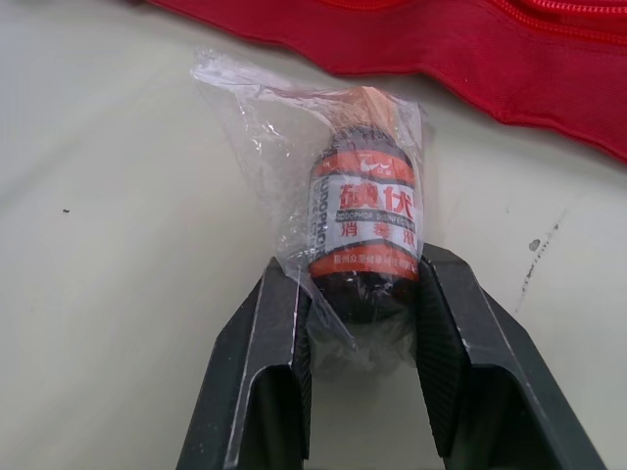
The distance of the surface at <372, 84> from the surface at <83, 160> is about 10 cm.
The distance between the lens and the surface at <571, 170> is 11 cm.
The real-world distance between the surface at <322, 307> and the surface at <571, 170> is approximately 9 cm.
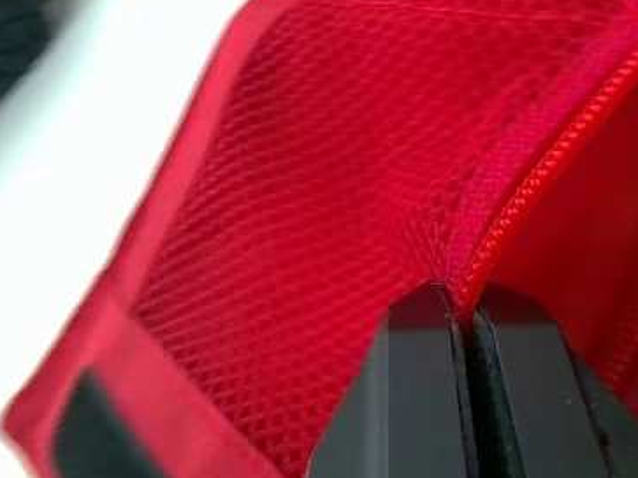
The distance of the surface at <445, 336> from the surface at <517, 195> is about 2 cm.
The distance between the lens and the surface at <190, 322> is 14 cm.
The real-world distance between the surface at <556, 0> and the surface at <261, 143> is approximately 6 cm.
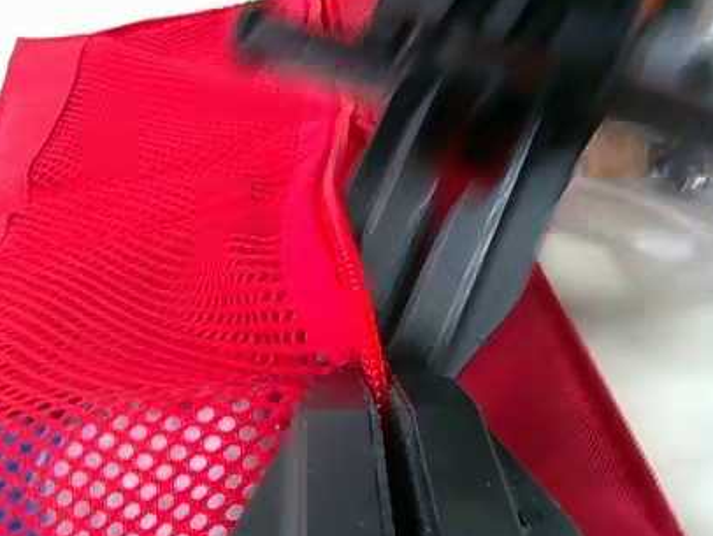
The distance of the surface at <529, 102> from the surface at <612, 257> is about 7 cm.
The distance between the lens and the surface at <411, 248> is 11 cm.
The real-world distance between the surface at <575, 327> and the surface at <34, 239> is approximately 14 cm.
